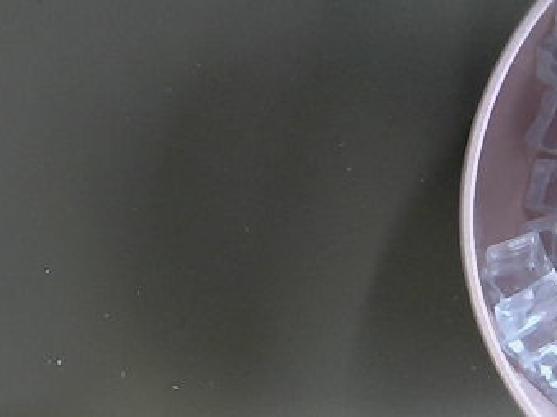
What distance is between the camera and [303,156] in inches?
12.58

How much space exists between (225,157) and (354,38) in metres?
0.073

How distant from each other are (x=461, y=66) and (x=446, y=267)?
8.3 centimetres

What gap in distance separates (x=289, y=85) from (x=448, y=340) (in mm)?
126

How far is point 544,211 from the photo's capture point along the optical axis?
0.293 metres

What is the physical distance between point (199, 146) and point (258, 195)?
3.3 centimetres

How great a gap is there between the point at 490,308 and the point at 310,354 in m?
0.091

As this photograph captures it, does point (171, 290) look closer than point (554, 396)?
No

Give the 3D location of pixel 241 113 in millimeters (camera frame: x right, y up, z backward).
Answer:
(-16, 40, -320)

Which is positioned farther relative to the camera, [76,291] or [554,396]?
[76,291]

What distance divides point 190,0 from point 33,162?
9.7 cm

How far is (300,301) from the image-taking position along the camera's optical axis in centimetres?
32.1

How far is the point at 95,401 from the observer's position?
32.5 centimetres

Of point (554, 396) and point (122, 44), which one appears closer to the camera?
point (554, 396)

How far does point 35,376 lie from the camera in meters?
0.326

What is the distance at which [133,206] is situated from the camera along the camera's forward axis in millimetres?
323

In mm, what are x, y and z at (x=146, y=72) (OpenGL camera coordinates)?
(-56, 58, -322)

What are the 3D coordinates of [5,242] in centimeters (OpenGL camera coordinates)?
(-11.9, -1.5, -32.5)

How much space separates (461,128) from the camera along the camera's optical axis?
0.317 metres

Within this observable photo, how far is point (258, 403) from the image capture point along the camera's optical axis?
1.059ft

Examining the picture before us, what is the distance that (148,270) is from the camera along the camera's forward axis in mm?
323
